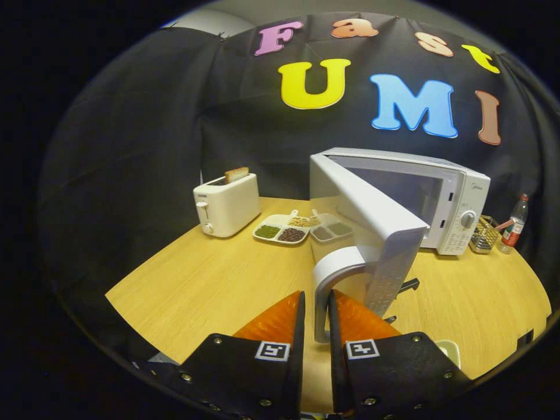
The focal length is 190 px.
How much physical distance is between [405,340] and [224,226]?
1.689 ft

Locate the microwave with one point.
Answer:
(451, 193)

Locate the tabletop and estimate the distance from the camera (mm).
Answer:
(200, 286), 350 mm

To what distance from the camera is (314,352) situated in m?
0.194

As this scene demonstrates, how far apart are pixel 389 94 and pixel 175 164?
96.9cm

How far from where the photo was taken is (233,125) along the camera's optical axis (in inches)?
31.84

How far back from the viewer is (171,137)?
0.715 metres

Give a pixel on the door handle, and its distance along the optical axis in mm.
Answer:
[328,280], 116 mm

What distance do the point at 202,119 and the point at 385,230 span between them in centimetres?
104.2

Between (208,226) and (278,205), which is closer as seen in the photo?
(208,226)

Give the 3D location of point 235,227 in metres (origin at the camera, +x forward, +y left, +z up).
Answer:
(0.560, 0.133, -0.057)

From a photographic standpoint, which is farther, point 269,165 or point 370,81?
point 269,165

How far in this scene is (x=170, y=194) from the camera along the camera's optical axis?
786 millimetres

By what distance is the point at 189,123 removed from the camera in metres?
0.776

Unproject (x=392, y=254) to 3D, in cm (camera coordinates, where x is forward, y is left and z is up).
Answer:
(9.1, -6.2, -2.9)

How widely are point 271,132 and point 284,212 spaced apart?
15.96 inches

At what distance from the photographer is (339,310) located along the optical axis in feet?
0.326

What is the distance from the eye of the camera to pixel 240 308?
0.290 metres

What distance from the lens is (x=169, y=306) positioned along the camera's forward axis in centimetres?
28.6

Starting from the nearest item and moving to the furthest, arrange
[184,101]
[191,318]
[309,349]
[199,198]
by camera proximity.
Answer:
[309,349] → [191,318] → [199,198] → [184,101]
